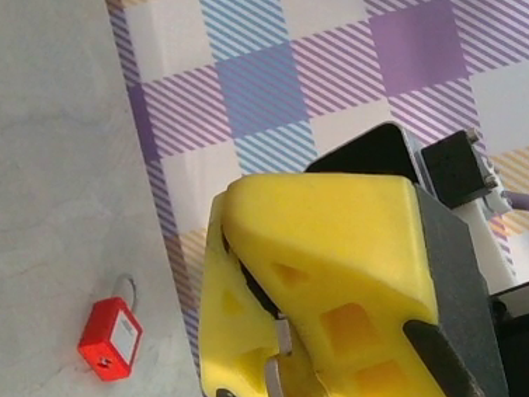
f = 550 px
- At what distance from the camera does the red padlock at x=112, y=333 appear? (in inches) Tell me briefly.
- The red padlock at x=112, y=333 sits 14.7 inches from the camera.
- gripper aperture needed for the red padlock at x=112, y=333? (in inches) Tell me briefly.
- The estimated width of the red padlock at x=112, y=333 is 1.6 inches.
